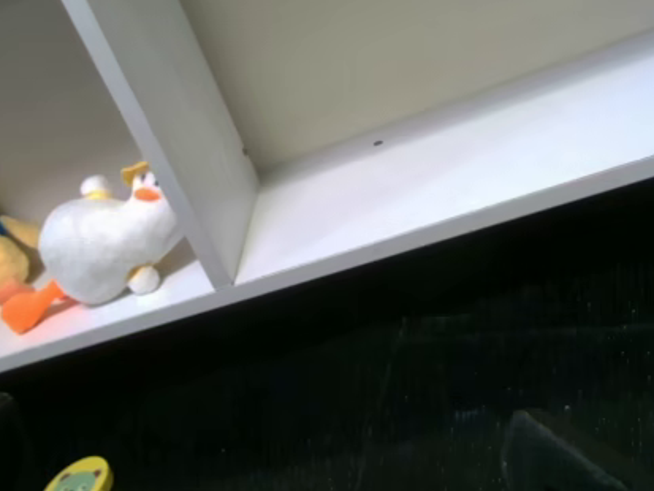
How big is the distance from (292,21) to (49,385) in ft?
1.32

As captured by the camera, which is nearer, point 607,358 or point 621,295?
point 607,358

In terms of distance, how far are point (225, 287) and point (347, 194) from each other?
0.384ft

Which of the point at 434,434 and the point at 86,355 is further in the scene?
the point at 86,355

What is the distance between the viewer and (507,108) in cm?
41.7

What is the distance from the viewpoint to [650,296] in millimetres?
332

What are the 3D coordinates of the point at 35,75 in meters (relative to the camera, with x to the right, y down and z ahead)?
(-0.244, -0.143, 0.410)

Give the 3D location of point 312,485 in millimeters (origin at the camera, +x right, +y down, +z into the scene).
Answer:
(-9, 136, 292)

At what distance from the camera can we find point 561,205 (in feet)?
0.99

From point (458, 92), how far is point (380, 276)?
0.583ft

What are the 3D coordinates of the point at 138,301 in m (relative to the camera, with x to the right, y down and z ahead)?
(-0.132, 0.039, 0.351)

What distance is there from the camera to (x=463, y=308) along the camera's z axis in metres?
0.38

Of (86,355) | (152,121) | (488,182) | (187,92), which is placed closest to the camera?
(152,121)

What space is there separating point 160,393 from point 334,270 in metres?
0.20

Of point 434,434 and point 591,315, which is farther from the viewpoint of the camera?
point 591,315

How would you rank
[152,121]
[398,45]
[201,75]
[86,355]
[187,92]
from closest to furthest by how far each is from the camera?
1. [152,121]
2. [187,92]
3. [201,75]
4. [398,45]
5. [86,355]

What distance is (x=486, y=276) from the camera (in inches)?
15.64

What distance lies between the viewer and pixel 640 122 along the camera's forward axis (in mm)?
324

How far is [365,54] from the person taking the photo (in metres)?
0.45

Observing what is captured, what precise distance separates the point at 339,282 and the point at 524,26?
0.26 metres

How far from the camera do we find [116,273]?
35.1 centimetres

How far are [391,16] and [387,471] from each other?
0.35m

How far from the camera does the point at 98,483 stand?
1.054 ft
